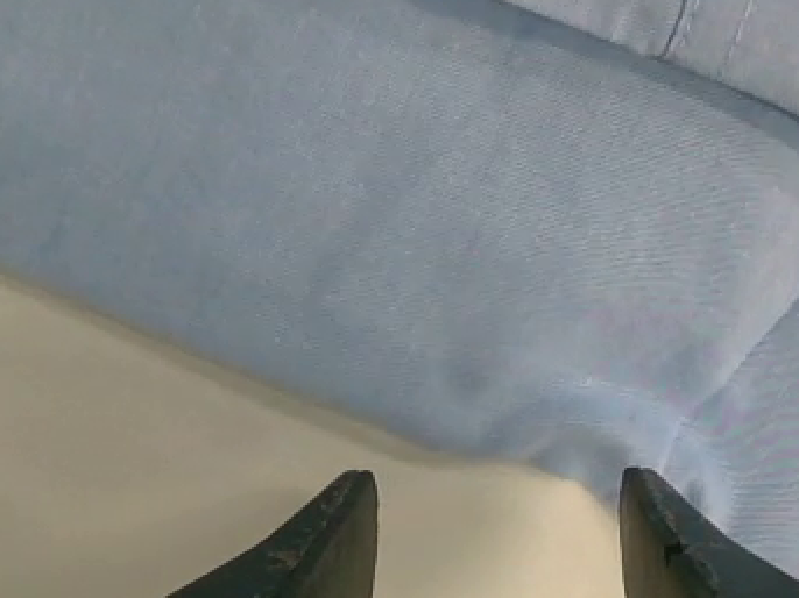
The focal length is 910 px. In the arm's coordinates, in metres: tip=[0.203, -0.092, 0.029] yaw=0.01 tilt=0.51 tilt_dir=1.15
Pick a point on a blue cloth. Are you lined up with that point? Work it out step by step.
Blue cloth: at (481, 226)
Spot straight below the gripper: (469, 431)
Offset right in the image ≈ 0.002 m
Offset up in the image ≈ 0.037 m
Image right, in the arm's axes = (cos(yaw), sin(yaw)) = (cos(0.01), sin(0.01)) = (1.000, 0.010)
Image up, in the arm's axes = (-sin(yaw), cos(yaw)) = (-0.010, 1.000)
Move = offset right * image right + offset up * image up = 0.002 * (1.000, 0.010) + 0.037 * (-0.010, 1.000) = (0.002, 0.037) m
Goal = tip + move = (0.203, -0.092) + (0.002, 0.037) = (0.205, -0.055) m
Distance to move = sqrt(0.002^2 + 0.037^2) = 0.037 m
Lined up (within 0.02 m)? 0.037 >= 0.02, so no
